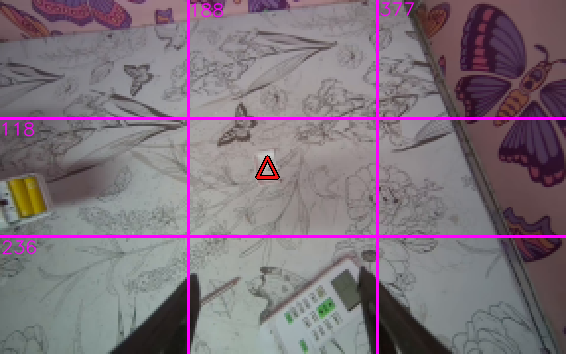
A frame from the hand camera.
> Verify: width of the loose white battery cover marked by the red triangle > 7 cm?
Nope.
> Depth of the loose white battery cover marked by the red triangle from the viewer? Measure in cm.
32.6 cm.
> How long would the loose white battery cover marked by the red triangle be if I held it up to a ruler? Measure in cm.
5.4 cm.
